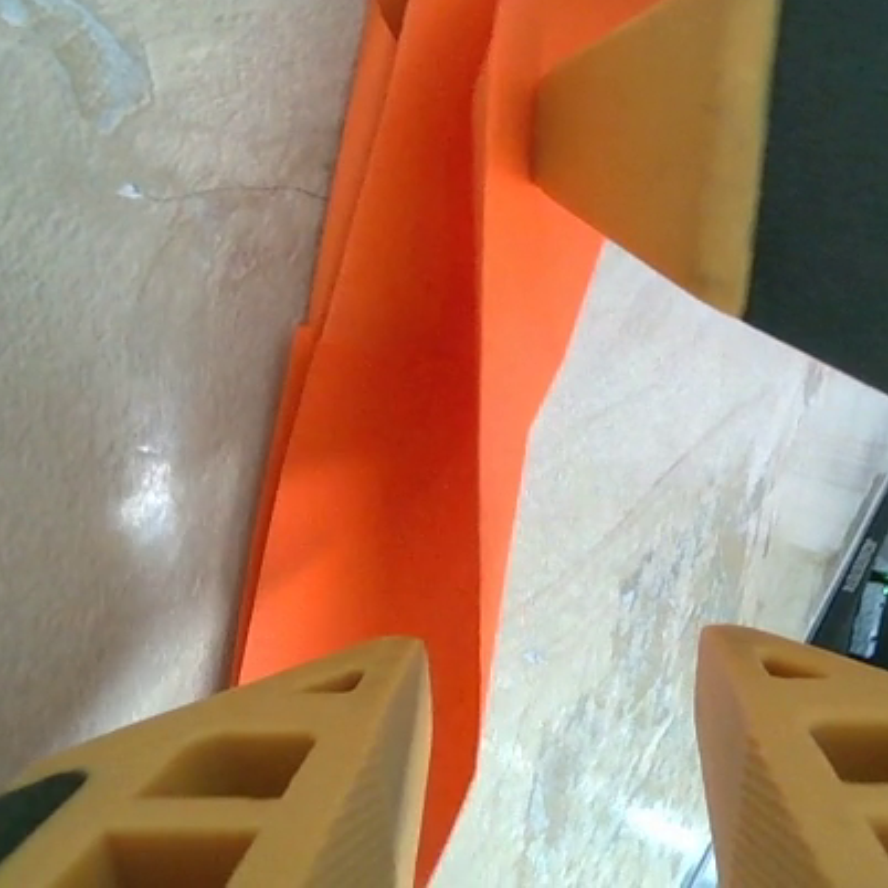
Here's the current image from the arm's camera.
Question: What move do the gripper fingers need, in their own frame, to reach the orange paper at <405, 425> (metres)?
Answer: Left by 0.021 m / up by 0.010 m / forward by 0.034 m.

